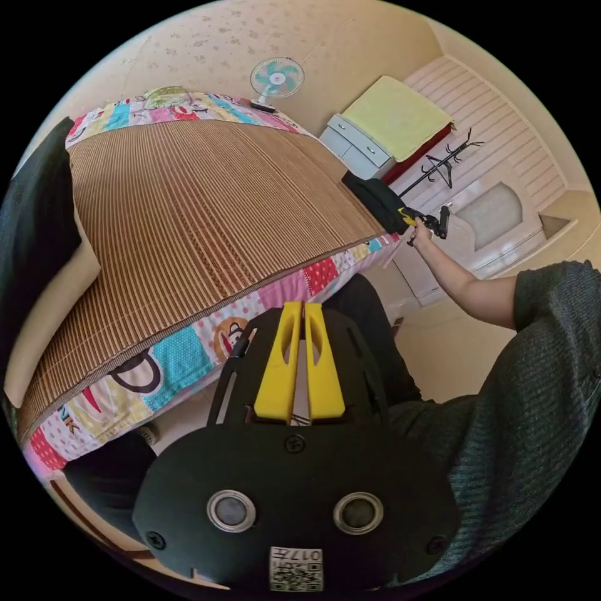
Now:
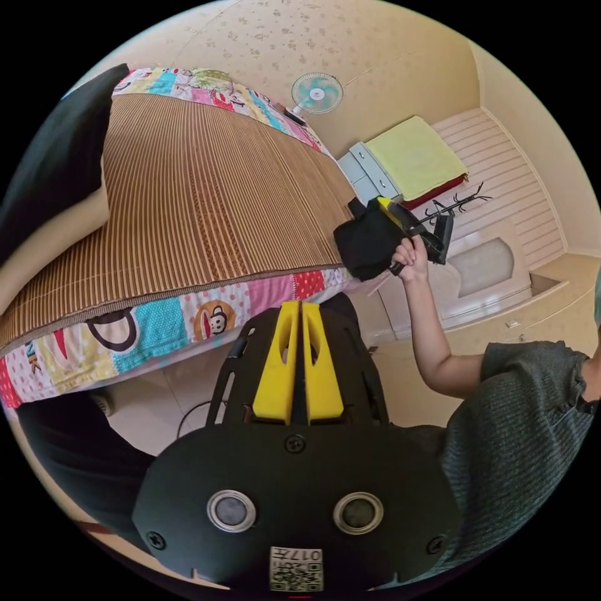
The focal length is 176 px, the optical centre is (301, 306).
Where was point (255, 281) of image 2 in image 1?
[265, 287]
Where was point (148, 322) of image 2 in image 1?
[168, 357]
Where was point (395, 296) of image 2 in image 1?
[411, 262]
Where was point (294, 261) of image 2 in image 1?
[301, 255]
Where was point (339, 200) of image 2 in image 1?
[331, 177]
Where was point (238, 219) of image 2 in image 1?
[232, 227]
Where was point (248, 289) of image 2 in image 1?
[259, 297]
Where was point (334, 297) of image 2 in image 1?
[350, 280]
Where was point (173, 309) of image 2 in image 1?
[190, 339]
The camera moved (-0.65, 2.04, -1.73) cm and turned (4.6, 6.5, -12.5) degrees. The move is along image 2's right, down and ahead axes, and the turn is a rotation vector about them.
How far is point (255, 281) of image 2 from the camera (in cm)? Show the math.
In image 1: (265, 287)
Lens distortion: small
Without the rotation = (265, 287) rotated by (-4.6, -6.5, 12.5) degrees = (248, 291)
Shift in y = 291 − 281 = 10 px
Pixels from centre = 291 − 306 = -15 px
Depth = (focal length × move down − pixels from centre × move ahead) ÷ shift = (176 × 2.04 − (-15) × (-1.73)) ÷ 10 = (359.04 − 25.95) ÷ 10 = 333.09 ÷ 10 = 33.3 cm
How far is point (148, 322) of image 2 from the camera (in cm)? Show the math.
In image 1: (168, 357)
Lens distortion: too large to triangulate
Depth by eye ≈ 18.4 cm
